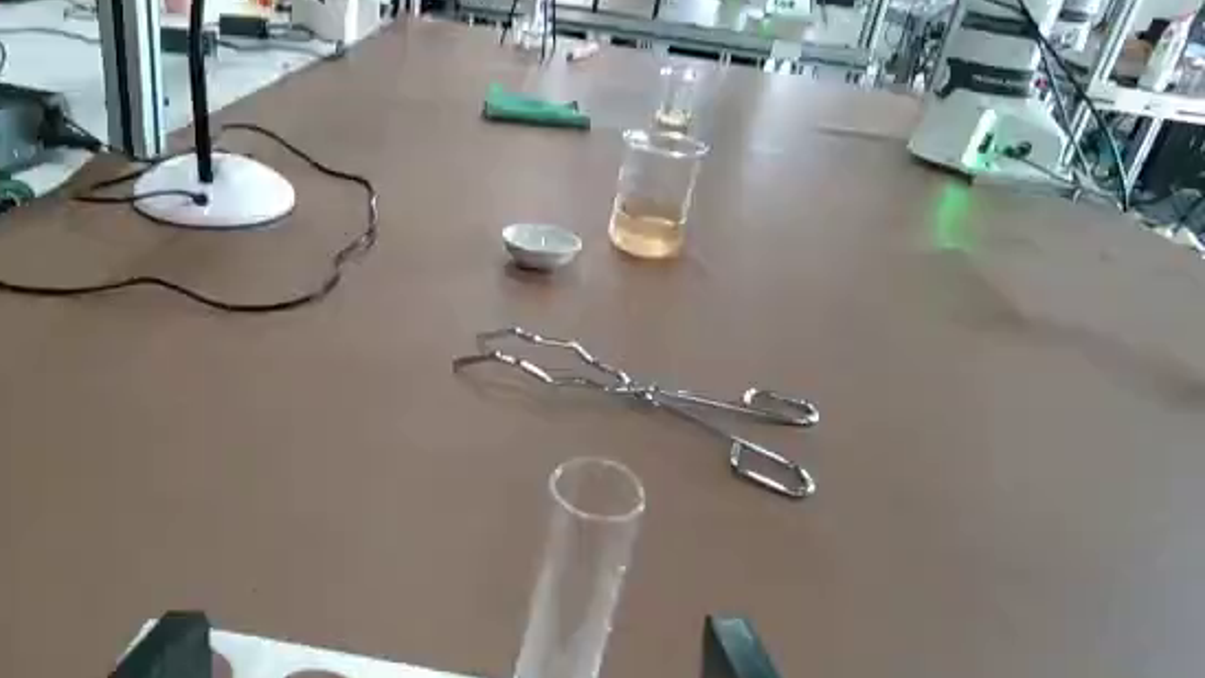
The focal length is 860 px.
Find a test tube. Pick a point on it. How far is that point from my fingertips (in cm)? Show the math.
Where the fingertips would meet: pixel (461, 626), depth ~ 15.6 cm
Test tube: pixel (598, 496), depth ~ 16.7 cm
Ahead = object depth - fingertip depth = 16.7 - 15.6 = 1.1 cm
Right of the fingertips ~ 2.6 cm
Down from the fingertips ~ -2.2 cm
Straight-line distance = sqrt(ahead**2 + right**2 + down**2) = sqrt(1.1**2 + 2.6**2 + (-2.2)**2) = 3.6 cm
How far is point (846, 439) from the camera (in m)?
0.532
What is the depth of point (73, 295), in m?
0.576
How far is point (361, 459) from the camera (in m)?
0.454
